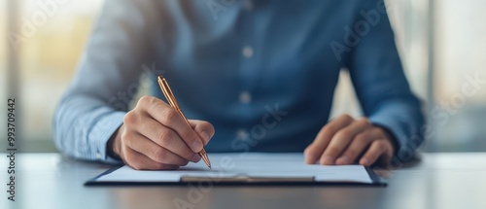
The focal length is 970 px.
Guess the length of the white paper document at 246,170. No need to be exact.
31 cm
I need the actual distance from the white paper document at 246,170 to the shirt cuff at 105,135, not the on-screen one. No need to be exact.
23 cm
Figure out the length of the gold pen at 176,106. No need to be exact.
12 cm
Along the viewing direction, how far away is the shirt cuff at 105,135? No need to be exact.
125 cm
